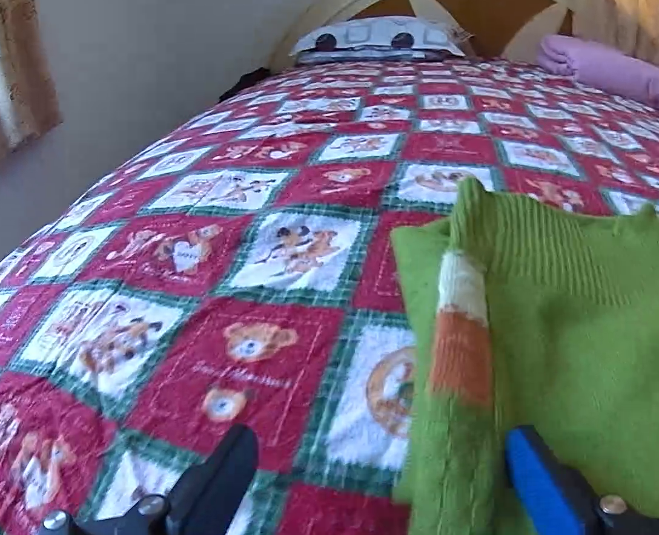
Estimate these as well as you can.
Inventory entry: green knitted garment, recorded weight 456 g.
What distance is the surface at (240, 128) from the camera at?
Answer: 54.4 centimetres.
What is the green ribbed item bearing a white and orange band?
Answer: It is a knitted garment, apparently a folded sweater.
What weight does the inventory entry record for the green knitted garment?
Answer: 456 g
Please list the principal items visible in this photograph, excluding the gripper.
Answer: Bed, patterned bedspread, green knitwear, pillows, headboard, curtains
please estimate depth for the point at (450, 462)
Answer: 9.6 centimetres.
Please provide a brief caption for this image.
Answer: Gripper beside green knitwear on a teddy-bear bedspread
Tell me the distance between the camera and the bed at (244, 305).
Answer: 20.8 centimetres.
